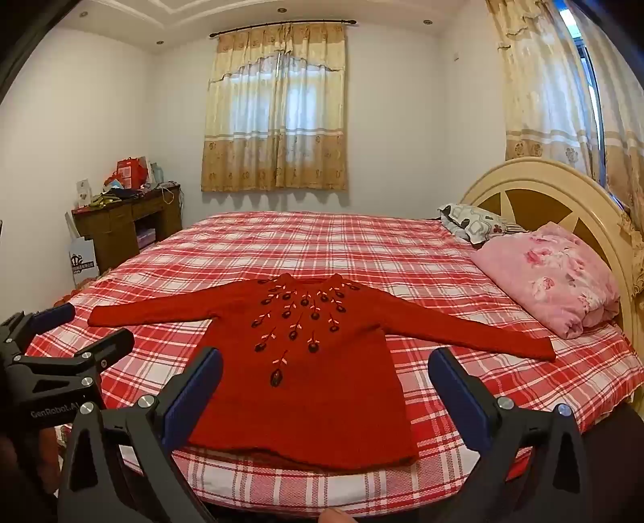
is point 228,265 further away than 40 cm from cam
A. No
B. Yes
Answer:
B
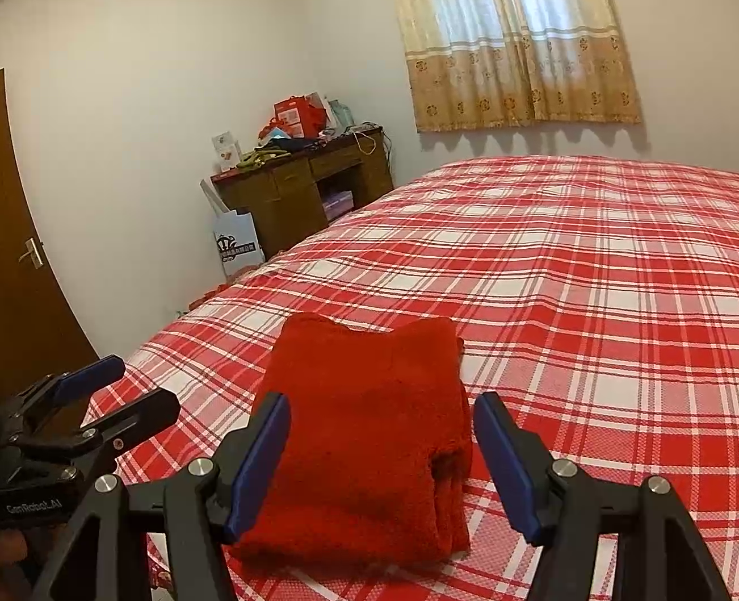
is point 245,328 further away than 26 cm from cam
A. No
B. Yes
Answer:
B
